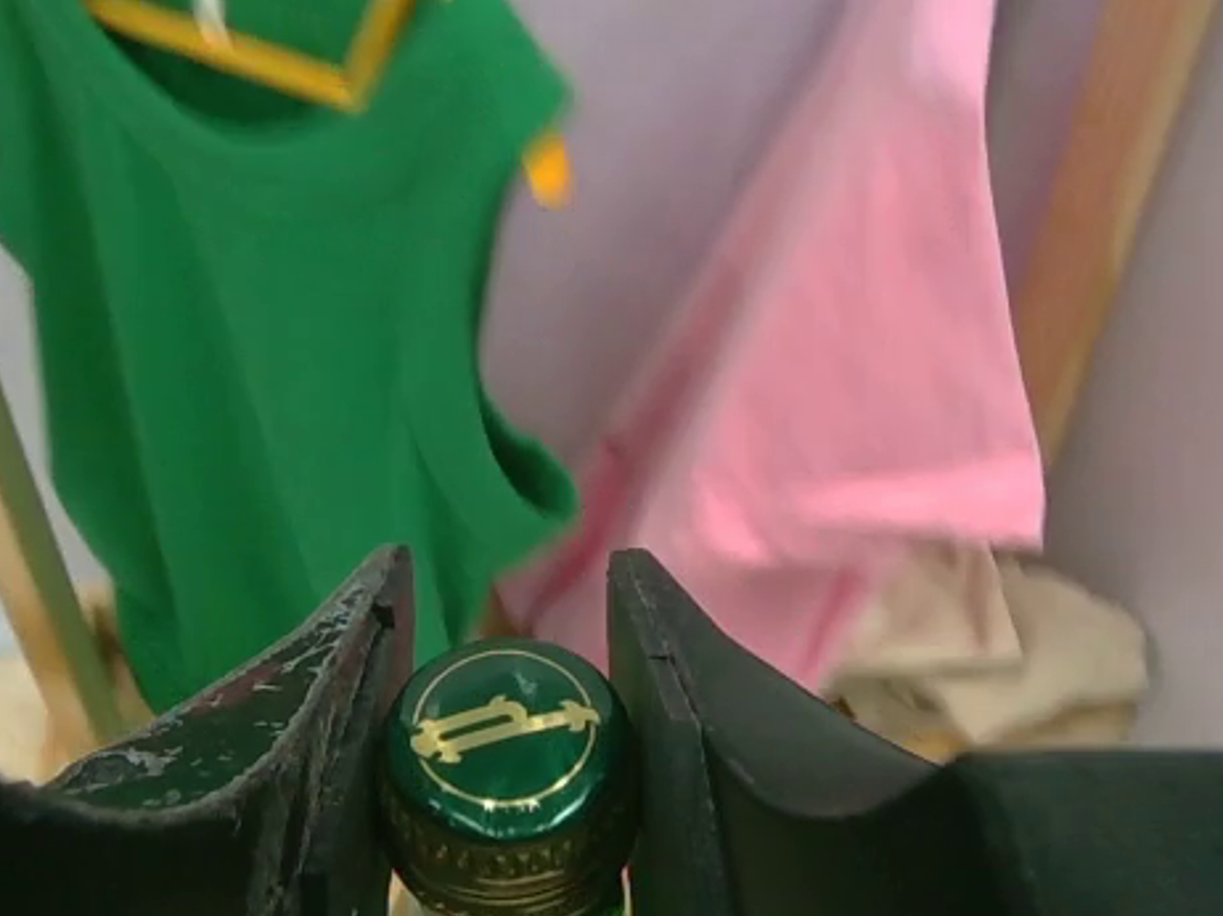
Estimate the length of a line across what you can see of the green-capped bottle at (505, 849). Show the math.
True span ~ 2.4 cm
Endpoints: (393, 849), (628, 849)
Apparent span = 628 - 393 = 235 px
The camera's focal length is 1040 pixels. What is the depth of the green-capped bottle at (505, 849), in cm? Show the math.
Distance from the camera = focal length * true span / apparent span = 1040 * 2.4 / 235 = 10.6 cm
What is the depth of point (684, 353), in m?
0.506
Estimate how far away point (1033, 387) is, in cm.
55.1
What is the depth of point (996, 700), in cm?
51.7
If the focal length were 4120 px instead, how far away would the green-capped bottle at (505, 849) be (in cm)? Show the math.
Distance from the camera = focal length * true span / apparent span = 4120 * 2.4 / 235 = 42.1 cm
